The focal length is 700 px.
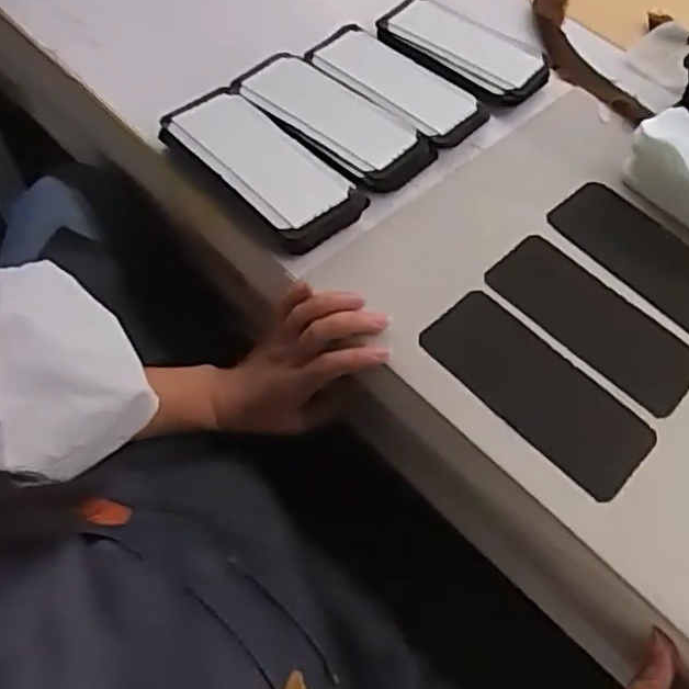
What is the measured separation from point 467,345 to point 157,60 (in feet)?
1.207

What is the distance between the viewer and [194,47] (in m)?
0.608

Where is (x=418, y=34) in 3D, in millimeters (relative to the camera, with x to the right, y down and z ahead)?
(69, -291, 632)

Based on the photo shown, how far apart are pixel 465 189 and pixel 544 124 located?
11.5 centimetres

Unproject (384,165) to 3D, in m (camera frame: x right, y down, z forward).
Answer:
(0.032, -0.141, 0.541)

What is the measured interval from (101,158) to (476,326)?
418 mm

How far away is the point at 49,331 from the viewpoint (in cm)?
47.0

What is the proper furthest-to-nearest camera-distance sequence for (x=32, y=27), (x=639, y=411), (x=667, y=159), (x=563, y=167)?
1. (x=32, y=27)
2. (x=563, y=167)
3. (x=667, y=159)
4. (x=639, y=411)

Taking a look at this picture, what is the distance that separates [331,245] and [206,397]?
0.151 metres

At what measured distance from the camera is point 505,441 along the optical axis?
17.75 inches

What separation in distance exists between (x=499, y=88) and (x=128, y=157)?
0.330m

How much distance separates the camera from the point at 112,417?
488 mm

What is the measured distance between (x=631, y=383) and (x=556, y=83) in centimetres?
31.3

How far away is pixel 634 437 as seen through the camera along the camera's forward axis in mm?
452

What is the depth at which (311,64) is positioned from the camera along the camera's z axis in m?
0.604

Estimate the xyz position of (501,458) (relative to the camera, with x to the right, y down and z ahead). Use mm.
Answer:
(102, 72, 450)

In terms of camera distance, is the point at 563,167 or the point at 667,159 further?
the point at 563,167

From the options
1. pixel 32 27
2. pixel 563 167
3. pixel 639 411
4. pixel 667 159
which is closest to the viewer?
pixel 639 411

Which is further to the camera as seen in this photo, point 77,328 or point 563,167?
point 563,167

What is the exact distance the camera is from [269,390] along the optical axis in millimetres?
523

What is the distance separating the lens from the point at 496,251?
0.530 m

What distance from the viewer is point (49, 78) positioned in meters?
0.634

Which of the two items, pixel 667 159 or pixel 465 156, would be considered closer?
pixel 667 159
